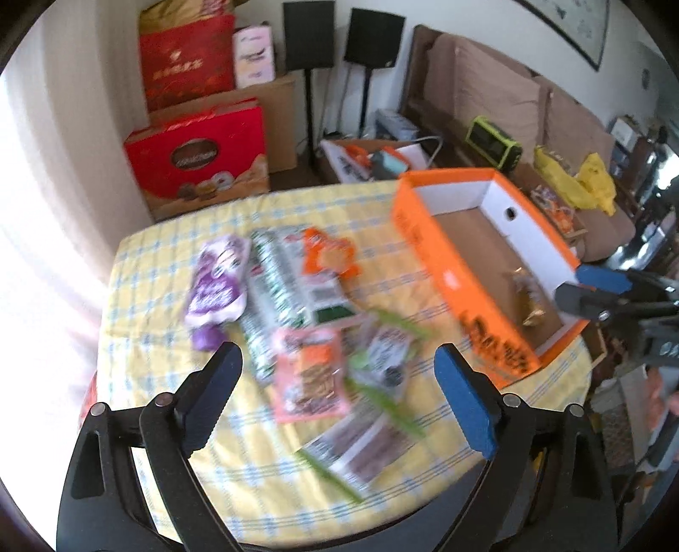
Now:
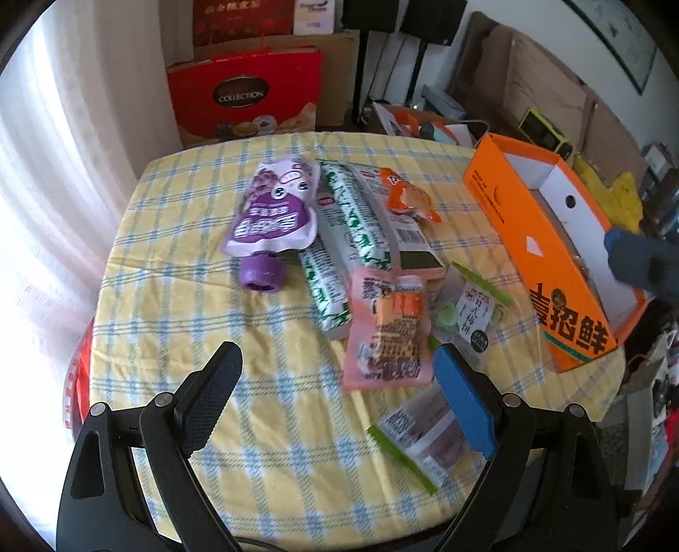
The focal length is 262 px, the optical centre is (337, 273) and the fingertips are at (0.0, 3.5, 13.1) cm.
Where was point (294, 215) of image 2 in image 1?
[229, 290]
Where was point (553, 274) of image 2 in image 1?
[472, 304]
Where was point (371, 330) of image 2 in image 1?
[291, 378]
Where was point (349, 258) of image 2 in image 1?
[274, 320]
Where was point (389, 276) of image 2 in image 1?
[304, 332]
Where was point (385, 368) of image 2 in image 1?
[309, 405]
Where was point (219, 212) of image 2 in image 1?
[179, 287]
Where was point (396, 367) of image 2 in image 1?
[317, 404]
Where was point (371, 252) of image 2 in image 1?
[289, 314]
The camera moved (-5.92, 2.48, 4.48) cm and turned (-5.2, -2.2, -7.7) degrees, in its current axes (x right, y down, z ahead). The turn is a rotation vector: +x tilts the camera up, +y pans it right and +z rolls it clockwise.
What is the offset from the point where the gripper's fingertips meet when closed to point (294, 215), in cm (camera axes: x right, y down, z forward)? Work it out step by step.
In image 1: (229, 290)
Lens distortion: too large to triangulate
Estimated depth ≈ 18.6 cm
Right of the camera = (x − centre x) × depth ÷ focal length = (294 − 337) × 18.6 ÷ 262 = -3.1 cm
Down from the camera = (y − centre y) × depth ÷ focal length = (215 − 273) × 18.6 ÷ 262 = -4.1 cm
Offset = (right, down, depth) − fingertips = (-3.1, -4.1, 18.6) − (0.0, 3.5, 13.1) = (-3.1, -7.6, 5.5) cm
Between the fingers? no
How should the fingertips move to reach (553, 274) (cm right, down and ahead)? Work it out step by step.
In image 1: (472, 304)
Lens distortion: too large to triangulate
Estimated depth ≈ 16.7 cm
Right of the camera ≈ 18.4 cm
Down from the camera ≈ 0.1 cm
Offset = (right, down, depth) − fingertips = (18.4, 0.1, 16.7) − (0.0, 3.5, 13.1) = (18.4, -3.4, 3.6) cm
Between the fingers? no
